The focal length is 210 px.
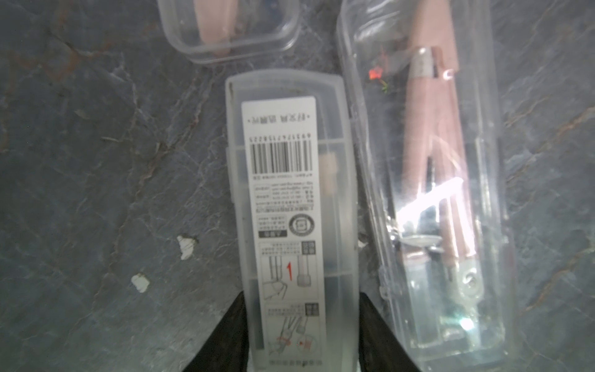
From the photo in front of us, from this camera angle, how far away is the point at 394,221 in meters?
0.087

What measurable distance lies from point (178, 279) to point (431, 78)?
0.130m

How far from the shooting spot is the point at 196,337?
10.1 centimetres

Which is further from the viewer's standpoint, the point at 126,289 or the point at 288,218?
the point at 126,289

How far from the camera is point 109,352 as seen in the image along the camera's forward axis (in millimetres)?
105

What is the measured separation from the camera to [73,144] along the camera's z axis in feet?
0.290

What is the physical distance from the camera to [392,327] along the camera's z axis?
9.6 centimetres

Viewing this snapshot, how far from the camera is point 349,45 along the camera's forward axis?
77 mm

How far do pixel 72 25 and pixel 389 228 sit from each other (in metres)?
0.147

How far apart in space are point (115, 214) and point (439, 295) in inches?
5.85

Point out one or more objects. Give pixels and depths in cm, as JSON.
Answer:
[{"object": "table", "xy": [95, 160], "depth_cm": 8.9}]

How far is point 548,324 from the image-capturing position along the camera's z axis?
9.5 cm

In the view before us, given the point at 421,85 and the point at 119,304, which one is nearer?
the point at 421,85

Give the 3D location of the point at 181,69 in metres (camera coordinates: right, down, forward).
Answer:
(-0.048, -0.042, 0.082)

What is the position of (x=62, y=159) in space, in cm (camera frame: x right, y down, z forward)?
(-10.4, -1.0, 9.0)

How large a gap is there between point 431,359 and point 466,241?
5.7 cm

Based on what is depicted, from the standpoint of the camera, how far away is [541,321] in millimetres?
95
